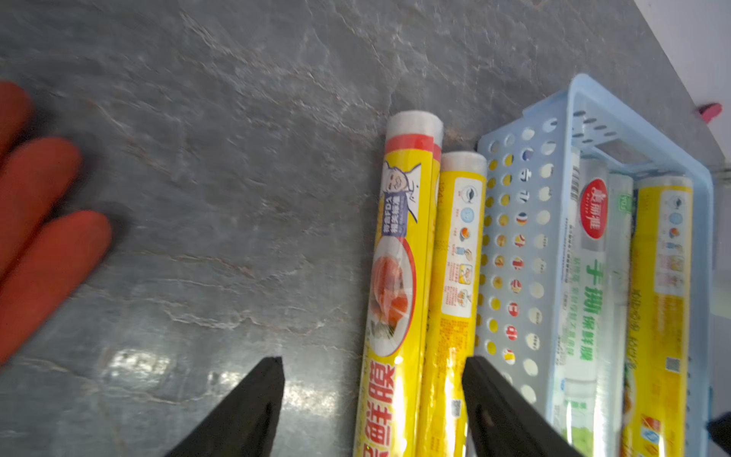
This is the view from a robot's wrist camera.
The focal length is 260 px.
(1) Scanning this photo from top to bottom, which of the outermost yellow roll at (656, 368) or the plastic wrap roll at (407, 200) do you reach last?
Options: the outermost yellow roll | the plastic wrap roll
Solution: the outermost yellow roll
(2) If x runs from the photo's left edge rightward, is the plastic wrap roll at (407, 200)'s x minus the outermost yellow roll at (656, 368)'s x positive?
Options: yes | no
Solution: no
(3) If you crop this photo from the top edge downward, is the plastic wrap roll at (407, 200) the last of the two to be cut away, compared with the outermost yellow roll at (656, 368)?
Options: no | yes
Solution: no
(4) If only the right half of the picture were kept, would the part of the basket at (582, 118) be cropped out?
Options: no | yes
Solution: no
(5) Taking min over x of the image's centre point and the outermost yellow roll at (656, 368), which would be picked, the centre or the object?
Options: the centre | the object
Solution: the centre
